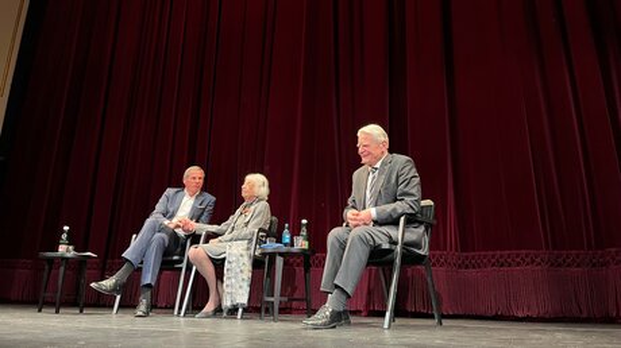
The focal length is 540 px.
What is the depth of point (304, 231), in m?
3.303
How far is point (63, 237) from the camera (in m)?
3.699
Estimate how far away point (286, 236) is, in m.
3.465
